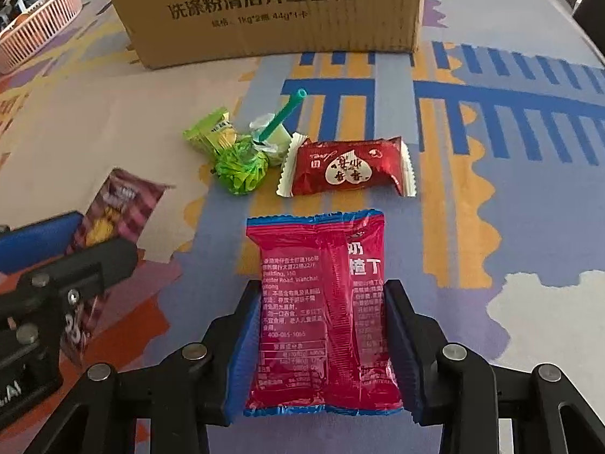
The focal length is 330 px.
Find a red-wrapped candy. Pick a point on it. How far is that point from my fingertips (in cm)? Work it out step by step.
Where the fingertips would meet: pixel (326, 291), depth ~ 12.9 cm
Red-wrapped candy: pixel (314, 167), depth ~ 15.3 cm
Forward = object depth - fingertip depth = 15.3 - 12.9 = 2.4 cm
Right of the fingertips ~ -0.6 cm
Down from the fingertips ~ -5.1 cm
Total distance = sqrt(forward**2 + right**2 + down**2) = sqrt(2.4**2 + (-0.6)**2 + (-5.1)**2) = 5.7 cm
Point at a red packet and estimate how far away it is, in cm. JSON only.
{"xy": [323, 346], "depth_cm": 9.8}
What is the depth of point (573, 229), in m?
0.139
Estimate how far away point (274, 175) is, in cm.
17.4
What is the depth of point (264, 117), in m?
0.193
